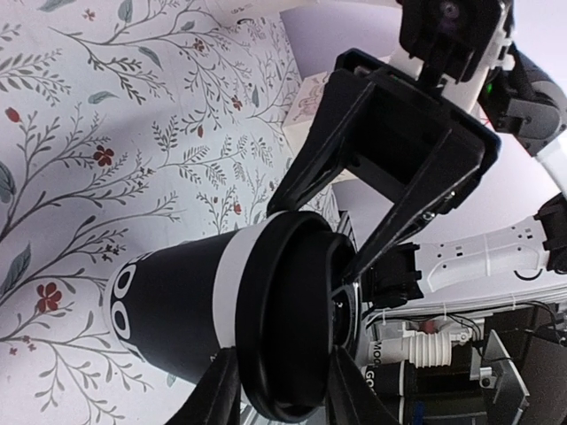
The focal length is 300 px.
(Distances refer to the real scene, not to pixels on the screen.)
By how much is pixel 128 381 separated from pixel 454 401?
14.832 feet

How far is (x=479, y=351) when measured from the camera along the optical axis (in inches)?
23.97

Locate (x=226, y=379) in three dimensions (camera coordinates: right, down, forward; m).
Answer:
(-0.015, 0.047, 0.073)

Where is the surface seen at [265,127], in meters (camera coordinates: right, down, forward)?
(-0.020, -0.100, 0.362)

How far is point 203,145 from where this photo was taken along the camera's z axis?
25.0cm

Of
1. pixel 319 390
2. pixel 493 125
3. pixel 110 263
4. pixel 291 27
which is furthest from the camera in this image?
pixel 291 27

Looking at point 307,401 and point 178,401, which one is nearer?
point 307,401

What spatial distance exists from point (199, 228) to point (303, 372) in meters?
0.166

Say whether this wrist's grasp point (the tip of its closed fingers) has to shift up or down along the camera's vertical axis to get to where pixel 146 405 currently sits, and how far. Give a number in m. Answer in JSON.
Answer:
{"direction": "down", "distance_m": 0.073}

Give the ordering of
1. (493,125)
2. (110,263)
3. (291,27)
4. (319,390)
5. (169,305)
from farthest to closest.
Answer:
1. (291,27)
2. (493,125)
3. (110,263)
4. (169,305)
5. (319,390)

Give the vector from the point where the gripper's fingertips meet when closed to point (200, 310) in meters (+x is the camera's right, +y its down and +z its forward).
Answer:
(-0.029, -0.015, 0.008)

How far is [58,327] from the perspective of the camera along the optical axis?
0.116m

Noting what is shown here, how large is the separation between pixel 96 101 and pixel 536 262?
494mm

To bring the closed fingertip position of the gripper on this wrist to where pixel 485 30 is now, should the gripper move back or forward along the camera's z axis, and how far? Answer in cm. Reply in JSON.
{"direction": "back", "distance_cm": 1.9}

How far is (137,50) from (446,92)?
0.214 metres

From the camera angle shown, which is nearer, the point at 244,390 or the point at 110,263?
the point at 244,390

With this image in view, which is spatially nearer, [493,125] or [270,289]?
[270,289]

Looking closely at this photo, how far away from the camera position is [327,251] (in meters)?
0.099

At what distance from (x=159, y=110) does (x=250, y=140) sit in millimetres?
131

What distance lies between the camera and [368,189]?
0.622 metres

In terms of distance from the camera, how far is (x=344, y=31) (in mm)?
506

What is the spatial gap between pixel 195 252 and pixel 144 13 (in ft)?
0.672

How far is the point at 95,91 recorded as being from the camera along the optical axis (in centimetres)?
15.4

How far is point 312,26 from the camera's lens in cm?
51.5

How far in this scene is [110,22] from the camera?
163 millimetres

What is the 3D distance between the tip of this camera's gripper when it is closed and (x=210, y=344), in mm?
26

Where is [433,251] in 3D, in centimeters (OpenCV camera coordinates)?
(22.1, 6.2, 39.7)
